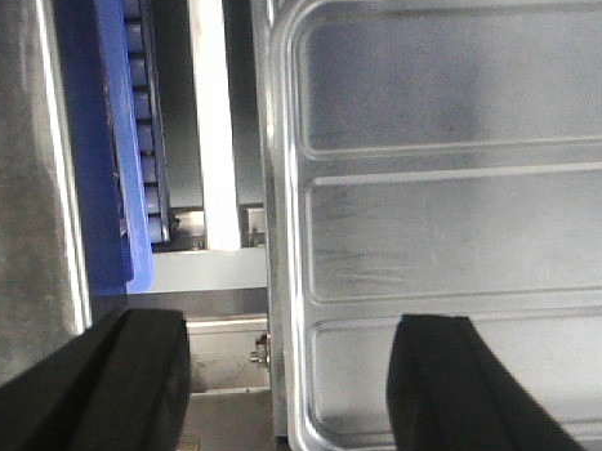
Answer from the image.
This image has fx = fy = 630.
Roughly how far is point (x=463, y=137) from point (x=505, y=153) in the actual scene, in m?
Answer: 0.013 m
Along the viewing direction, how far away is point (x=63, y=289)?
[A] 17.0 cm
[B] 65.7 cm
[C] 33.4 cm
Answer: A
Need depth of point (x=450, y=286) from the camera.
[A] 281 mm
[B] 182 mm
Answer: B
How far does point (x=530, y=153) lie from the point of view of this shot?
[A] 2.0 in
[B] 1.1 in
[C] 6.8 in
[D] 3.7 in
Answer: C
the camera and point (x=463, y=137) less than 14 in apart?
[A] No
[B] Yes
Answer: B
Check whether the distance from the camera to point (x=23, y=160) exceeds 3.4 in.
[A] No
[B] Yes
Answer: B
